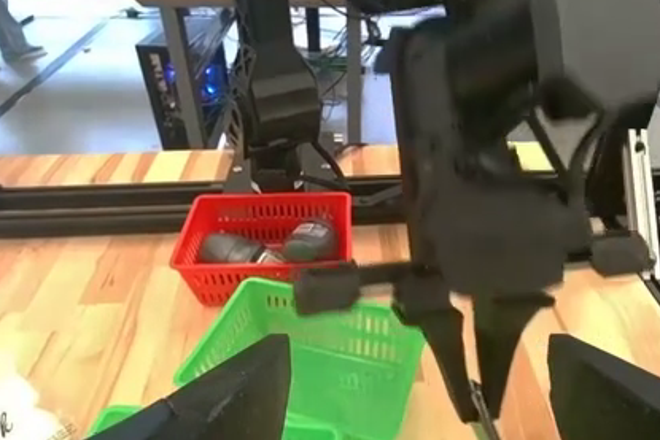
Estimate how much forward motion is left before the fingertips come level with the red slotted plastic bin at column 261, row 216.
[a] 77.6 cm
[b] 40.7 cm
b
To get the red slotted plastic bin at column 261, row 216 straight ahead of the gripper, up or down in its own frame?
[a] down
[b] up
a
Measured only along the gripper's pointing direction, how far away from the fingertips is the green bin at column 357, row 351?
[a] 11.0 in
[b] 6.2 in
a
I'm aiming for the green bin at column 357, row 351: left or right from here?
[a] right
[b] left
b
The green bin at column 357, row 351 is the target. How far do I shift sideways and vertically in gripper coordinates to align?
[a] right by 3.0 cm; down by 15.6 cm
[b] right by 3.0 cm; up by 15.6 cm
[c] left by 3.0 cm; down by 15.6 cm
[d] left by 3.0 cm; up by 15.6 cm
c
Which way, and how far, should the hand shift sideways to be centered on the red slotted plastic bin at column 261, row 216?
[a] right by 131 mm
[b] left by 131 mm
b
